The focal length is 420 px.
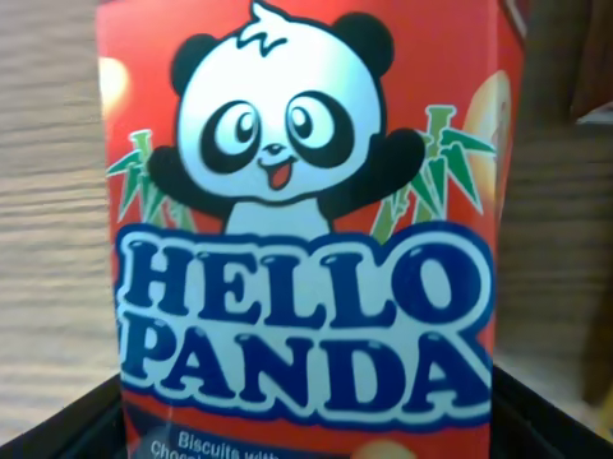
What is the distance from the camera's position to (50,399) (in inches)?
5.58

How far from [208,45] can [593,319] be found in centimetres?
10.8

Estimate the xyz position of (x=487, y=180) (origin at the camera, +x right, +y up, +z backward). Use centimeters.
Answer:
(2.7, 0.7, -6.0)

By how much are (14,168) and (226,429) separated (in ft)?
0.375

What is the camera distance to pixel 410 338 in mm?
62

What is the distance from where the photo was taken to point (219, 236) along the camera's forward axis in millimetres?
64

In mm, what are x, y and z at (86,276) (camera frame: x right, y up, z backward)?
(-69, -15, -131)

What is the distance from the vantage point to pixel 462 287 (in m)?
0.061

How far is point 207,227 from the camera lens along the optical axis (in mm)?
64

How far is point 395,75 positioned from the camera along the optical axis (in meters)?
0.060

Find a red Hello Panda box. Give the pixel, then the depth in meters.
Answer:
(303, 218), 0.063 meters

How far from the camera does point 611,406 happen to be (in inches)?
3.77

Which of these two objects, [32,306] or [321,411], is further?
[32,306]

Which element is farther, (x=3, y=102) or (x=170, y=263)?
(x=3, y=102)

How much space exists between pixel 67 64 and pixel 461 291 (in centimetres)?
12.5

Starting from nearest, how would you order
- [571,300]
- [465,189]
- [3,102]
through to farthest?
[465,189] → [571,300] → [3,102]

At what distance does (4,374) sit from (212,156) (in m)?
0.135

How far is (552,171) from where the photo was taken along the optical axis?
0.100 m
